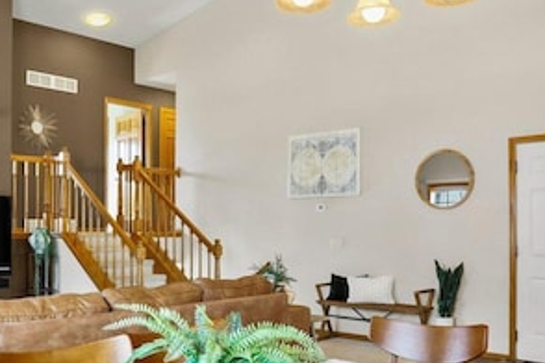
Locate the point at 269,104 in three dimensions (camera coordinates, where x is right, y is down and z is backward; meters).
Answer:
(-0.06, -0.95, -7.85)

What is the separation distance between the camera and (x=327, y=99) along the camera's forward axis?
735 centimetres

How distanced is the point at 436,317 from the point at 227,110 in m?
3.80

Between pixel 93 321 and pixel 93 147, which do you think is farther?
pixel 93 147

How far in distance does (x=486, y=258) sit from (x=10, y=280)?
16.9ft

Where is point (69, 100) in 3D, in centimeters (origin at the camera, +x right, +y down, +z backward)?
(-283, -111, -841)

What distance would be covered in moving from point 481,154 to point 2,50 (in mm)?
5291

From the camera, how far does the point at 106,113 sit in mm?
8853

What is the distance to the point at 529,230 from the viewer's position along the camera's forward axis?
19.5 feet

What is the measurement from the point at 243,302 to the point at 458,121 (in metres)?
3.50

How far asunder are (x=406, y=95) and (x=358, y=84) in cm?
60

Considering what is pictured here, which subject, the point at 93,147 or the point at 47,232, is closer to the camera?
the point at 47,232

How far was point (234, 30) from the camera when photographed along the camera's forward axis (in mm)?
8197

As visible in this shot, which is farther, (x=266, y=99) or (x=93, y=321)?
(x=266, y=99)

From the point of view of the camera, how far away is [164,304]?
343 centimetres

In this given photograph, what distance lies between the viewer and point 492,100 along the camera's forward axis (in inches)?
245

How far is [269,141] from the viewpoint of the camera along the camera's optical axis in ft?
25.7

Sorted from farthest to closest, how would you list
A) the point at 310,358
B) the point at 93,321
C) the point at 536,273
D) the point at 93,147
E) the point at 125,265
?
the point at 93,147
the point at 125,265
the point at 536,273
the point at 93,321
the point at 310,358

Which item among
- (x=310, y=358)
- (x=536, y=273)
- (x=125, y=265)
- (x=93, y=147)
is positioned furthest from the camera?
(x=93, y=147)

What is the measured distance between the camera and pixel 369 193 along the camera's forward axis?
22.8 ft

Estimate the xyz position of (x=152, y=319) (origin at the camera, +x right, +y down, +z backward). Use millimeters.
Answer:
(-287, 330, -1428)

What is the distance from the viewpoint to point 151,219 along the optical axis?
25.9 feet

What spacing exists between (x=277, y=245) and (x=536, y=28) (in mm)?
3593
